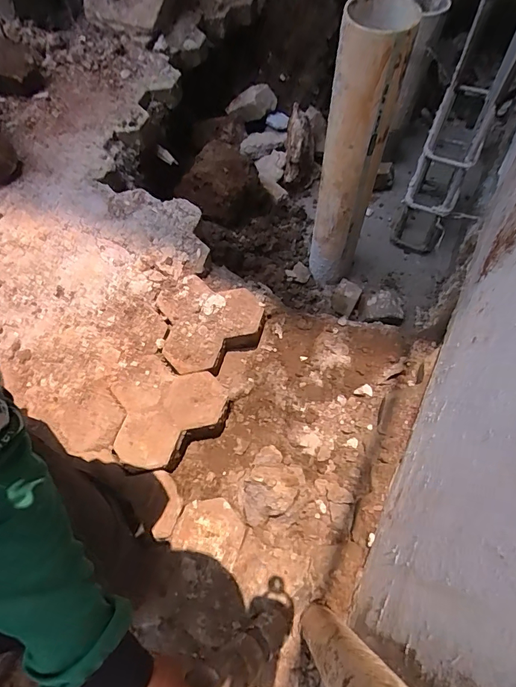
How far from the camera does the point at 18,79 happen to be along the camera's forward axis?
0.985 meters

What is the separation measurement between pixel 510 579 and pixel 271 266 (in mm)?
985

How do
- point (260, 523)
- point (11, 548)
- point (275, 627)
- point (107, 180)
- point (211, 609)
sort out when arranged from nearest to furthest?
point (11, 548) → point (275, 627) → point (211, 609) → point (260, 523) → point (107, 180)

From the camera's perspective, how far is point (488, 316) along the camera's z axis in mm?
515

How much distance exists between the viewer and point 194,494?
0.663 m

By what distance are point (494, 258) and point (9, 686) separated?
86.1 cm

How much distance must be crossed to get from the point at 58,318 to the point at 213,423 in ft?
1.162

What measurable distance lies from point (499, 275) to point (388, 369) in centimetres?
26.1

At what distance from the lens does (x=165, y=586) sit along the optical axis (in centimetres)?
57.1

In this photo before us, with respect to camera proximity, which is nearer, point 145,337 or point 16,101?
point 145,337

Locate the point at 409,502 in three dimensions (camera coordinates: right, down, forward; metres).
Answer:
(0.180, 0.189, 0.493)

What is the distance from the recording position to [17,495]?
297 millimetres

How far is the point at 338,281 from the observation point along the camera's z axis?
1148 millimetres

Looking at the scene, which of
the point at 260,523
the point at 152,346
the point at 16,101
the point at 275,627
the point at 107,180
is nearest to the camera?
the point at 275,627

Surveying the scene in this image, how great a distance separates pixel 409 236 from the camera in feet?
3.868

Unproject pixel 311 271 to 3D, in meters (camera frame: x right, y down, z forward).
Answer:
(0.146, -0.198, 1.132)

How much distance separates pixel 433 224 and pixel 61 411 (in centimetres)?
99.6

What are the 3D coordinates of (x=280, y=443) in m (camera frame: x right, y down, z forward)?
(0.038, 0.171, 0.710)

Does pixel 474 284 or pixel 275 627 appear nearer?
pixel 275 627

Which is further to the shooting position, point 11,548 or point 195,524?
point 195,524

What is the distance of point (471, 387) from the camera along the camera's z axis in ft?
1.491

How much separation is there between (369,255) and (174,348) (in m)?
0.738

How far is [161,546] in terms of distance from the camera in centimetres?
59.5
